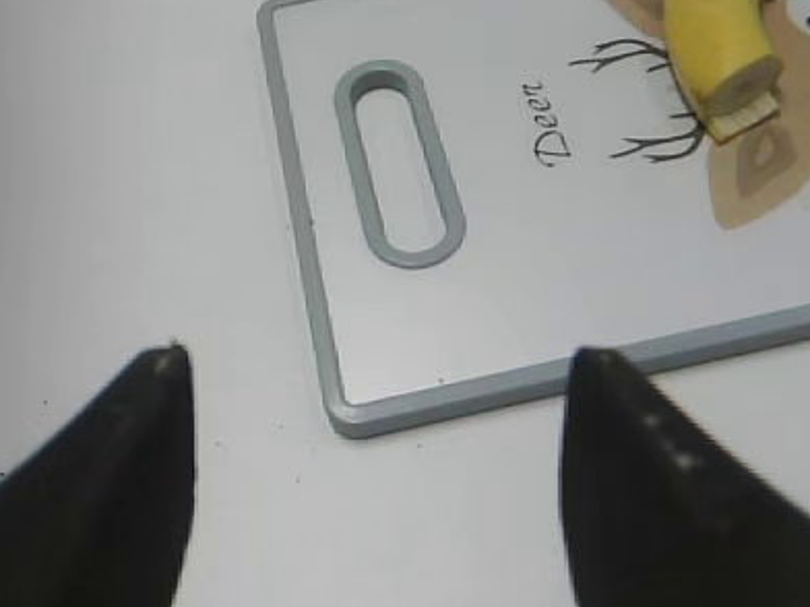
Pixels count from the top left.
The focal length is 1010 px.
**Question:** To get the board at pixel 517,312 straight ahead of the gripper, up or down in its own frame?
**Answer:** down

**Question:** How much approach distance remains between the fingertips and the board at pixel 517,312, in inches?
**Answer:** 8.7

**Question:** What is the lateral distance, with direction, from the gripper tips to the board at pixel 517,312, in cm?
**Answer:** right: 5.4

